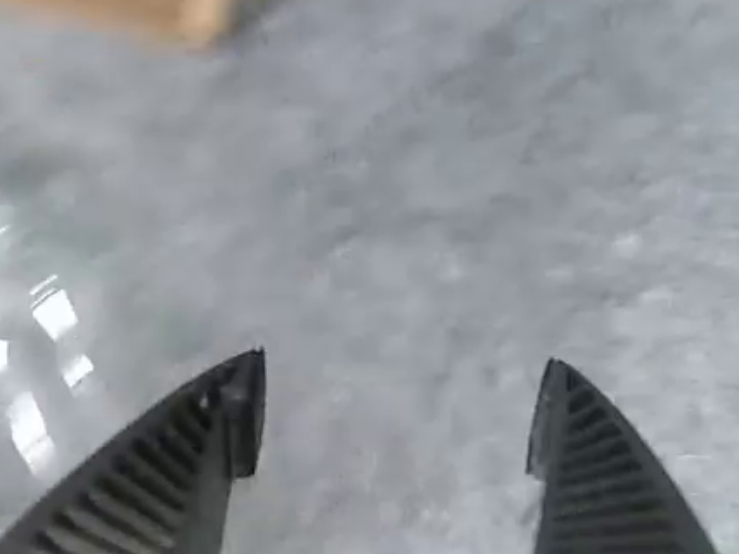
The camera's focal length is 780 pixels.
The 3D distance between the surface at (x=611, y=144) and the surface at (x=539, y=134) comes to 0.022 m.
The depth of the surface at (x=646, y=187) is 0.229 m.
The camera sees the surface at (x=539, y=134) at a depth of 0.220 m.
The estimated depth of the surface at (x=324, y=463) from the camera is 0.234 m.
